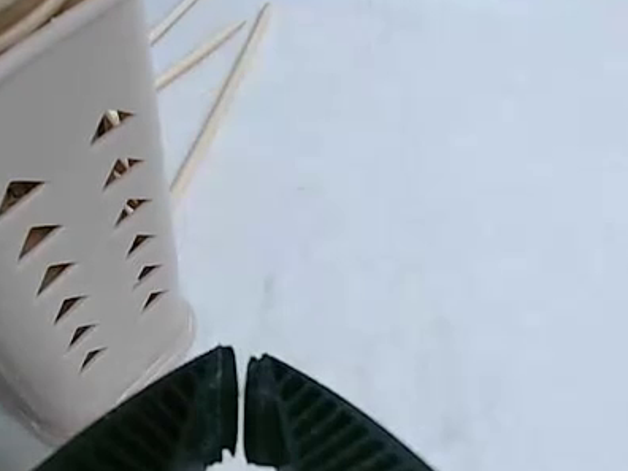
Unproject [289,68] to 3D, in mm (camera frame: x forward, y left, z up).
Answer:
(383, 13, 88)

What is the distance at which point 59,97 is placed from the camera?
0.138m

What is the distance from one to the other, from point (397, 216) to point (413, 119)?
0.066 m

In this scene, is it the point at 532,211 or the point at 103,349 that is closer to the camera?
the point at 103,349

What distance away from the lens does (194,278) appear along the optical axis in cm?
29.3

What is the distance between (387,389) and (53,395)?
0.120 metres

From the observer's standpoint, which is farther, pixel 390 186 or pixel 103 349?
pixel 390 186

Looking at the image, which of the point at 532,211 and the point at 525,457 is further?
the point at 532,211

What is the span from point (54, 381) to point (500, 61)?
0.959ft

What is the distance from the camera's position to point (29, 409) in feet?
0.778

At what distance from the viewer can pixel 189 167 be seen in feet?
1.083

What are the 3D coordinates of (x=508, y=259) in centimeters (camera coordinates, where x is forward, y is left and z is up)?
(31.3, -8.2, -1.0)

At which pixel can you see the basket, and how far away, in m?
(37, 197), 0.153 m

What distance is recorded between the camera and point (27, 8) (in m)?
0.121

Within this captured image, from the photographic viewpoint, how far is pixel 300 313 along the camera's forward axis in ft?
0.939

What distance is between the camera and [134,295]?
22.1 cm

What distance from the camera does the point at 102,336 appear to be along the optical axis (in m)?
0.221

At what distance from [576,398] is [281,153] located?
0.165 meters
